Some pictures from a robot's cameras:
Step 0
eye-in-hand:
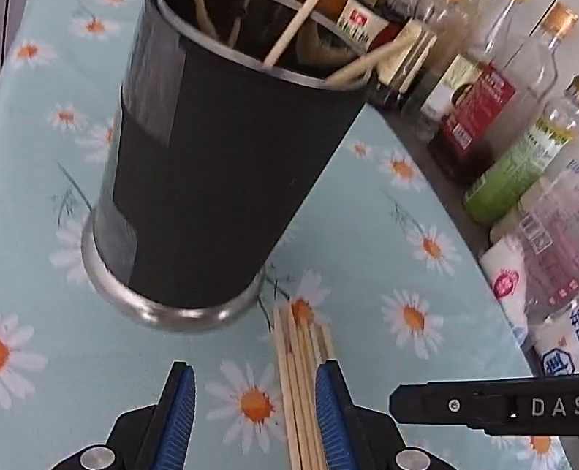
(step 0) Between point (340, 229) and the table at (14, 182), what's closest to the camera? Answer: The table at (14, 182).
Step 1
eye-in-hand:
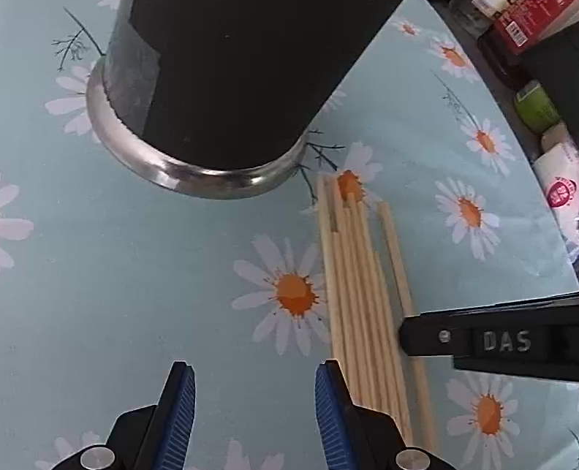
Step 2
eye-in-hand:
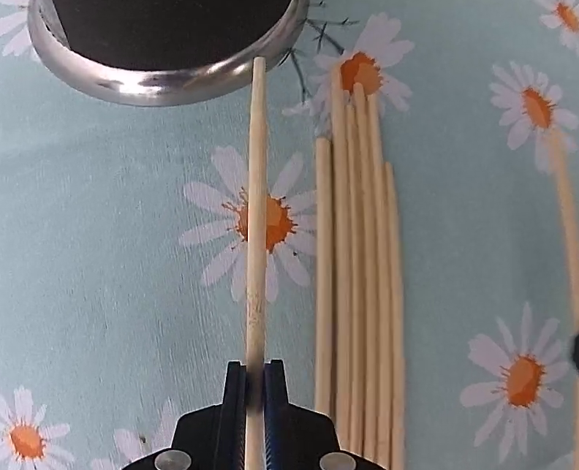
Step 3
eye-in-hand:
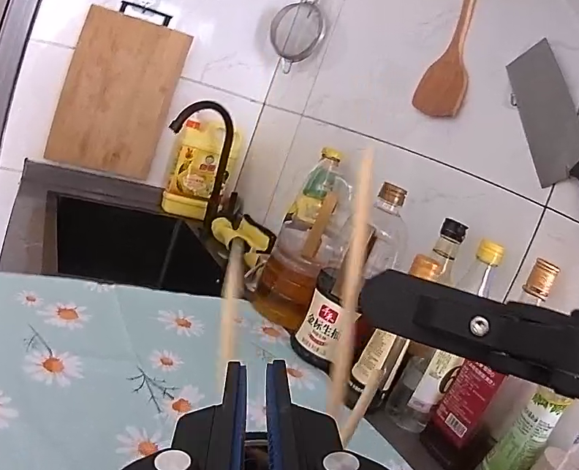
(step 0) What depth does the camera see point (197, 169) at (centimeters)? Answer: About 17.7 cm.
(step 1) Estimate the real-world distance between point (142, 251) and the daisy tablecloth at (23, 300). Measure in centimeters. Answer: About 5.3 cm.
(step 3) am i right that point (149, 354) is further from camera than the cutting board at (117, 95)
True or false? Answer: False.
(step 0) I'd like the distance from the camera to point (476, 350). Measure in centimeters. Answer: About 34.8 cm.
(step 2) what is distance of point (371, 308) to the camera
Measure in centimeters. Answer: About 16.1 cm.
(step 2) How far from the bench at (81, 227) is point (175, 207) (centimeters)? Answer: About 3.4 cm.
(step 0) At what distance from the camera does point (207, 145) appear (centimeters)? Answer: About 16.8 cm.
